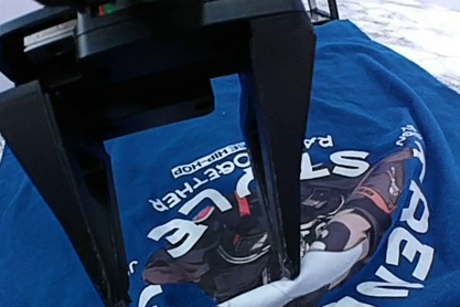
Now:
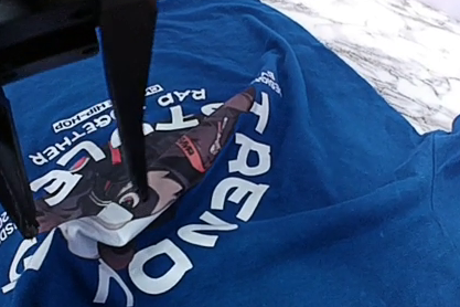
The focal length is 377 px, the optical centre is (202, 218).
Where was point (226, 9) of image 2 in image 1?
[334, 46]
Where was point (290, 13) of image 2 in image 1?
[396, 48]
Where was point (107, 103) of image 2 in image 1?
[229, 148]
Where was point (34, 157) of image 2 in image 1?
[154, 202]
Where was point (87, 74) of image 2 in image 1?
[203, 114]
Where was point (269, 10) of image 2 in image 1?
[382, 48]
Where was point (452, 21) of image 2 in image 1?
out of view
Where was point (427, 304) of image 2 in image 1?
out of view
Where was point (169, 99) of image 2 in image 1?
hidden
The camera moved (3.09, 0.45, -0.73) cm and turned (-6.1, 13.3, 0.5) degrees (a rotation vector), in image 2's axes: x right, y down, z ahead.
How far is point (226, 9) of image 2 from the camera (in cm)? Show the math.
Match in image 1: (334, 46)
Lens distortion: too large to triangulate
Depth ≈ 38.5 cm
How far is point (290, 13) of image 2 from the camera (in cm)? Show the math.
Match in image 1: (396, 48)
Lens distortion: too large to triangulate
Depth ≈ 39.1 cm
